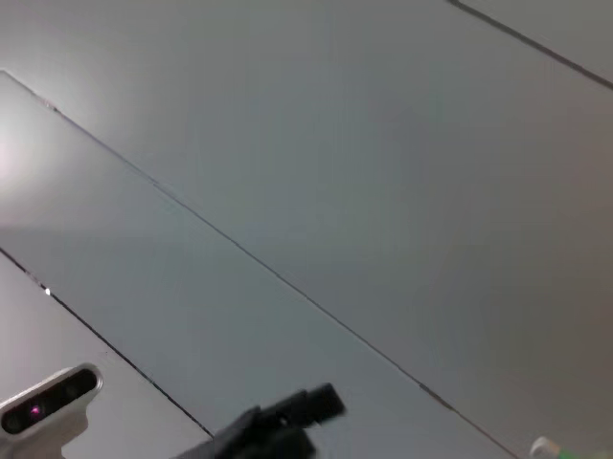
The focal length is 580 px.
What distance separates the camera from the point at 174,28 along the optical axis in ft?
2.25

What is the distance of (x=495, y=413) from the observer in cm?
66.1

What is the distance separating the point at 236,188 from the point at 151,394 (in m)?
0.49

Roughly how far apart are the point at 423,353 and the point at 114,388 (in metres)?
0.60

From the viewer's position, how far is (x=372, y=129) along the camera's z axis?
59.8 cm

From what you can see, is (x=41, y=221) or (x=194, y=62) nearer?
(x=194, y=62)

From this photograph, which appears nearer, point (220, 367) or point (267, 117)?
point (267, 117)

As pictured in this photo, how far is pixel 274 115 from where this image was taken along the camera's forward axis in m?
0.66

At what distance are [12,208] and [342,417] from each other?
2.350 feet

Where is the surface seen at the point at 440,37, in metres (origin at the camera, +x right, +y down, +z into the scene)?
(0.114, -0.173, 0.522)

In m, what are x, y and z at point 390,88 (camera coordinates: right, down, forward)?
(0.076, -0.140, 0.569)

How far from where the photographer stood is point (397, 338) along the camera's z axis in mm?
694

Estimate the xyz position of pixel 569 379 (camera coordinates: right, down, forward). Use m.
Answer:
(0.259, 0.150, 0.592)

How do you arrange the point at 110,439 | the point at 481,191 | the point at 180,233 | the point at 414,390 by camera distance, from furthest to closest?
the point at 110,439
the point at 180,233
the point at 414,390
the point at 481,191

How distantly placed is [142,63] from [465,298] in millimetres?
491

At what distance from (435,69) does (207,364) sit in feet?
2.00

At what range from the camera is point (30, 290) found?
1120 millimetres

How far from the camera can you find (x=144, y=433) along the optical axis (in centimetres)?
98.3

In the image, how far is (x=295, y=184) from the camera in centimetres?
68.5

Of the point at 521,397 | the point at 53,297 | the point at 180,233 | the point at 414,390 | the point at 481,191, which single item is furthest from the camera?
the point at 53,297

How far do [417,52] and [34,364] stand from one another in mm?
850

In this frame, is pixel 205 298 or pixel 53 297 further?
pixel 53 297

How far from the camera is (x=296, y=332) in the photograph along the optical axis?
789 millimetres
